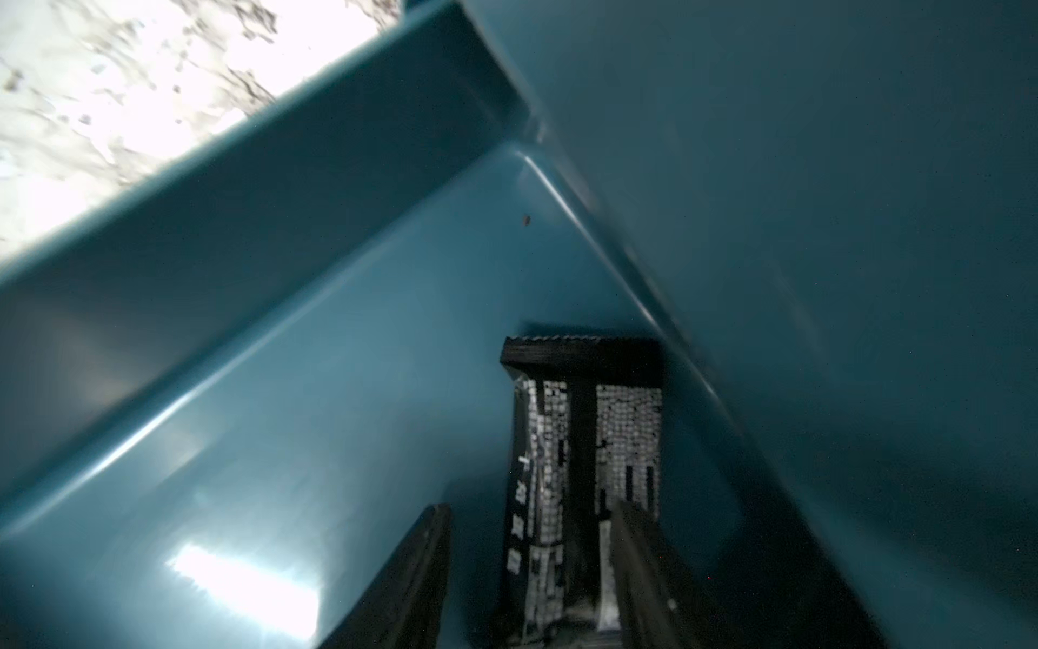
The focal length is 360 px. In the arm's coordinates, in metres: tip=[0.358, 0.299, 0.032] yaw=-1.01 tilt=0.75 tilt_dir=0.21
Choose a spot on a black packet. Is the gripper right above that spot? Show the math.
Black packet: at (589, 395)
Going straight down, the gripper lands at: (512, 518)
Gap right in the image ≈ 0.015 m
Gap up in the image ≈ 0.032 m
Image right, in the arm's axes = (cos(yaw), sin(yaw)) = (cos(-1.01), sin(-1.01)) = (0.532, -0.847)
Image up, in the arm's axes = (-sin(yaw), cos(yaw)) = (0.847, 0.532)
Move = gap right × image right + gap up × image up = 0.015 × (0.532, -0.847) + 0.032 × (0.847, 0.532) = (0.035, 0.004) m
Target = tip + move = (0.358, 0.299) + (0.035, 0.004) = (0.393, 0.303) m
Distance to move = √(0.035² + 0.004²) = 0.035 m
Lined up (within 0.02 m)? 0.035 ≥ 0.02, so no
